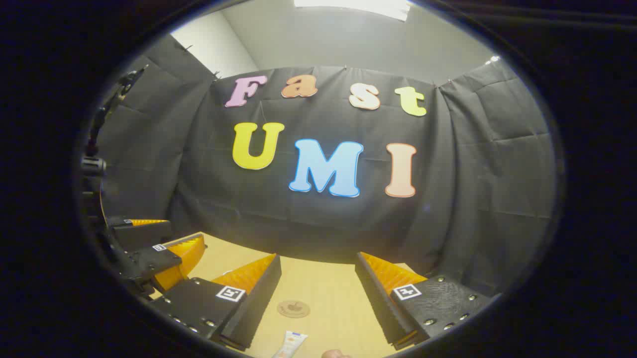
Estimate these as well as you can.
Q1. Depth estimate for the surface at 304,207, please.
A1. Approximately 0.756 meters

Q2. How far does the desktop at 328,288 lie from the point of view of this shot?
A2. Approximately 0.430 meters

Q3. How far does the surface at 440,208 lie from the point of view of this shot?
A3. Approximately 0.659 meters

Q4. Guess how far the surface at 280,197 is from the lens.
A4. Approximately 0.774 meters

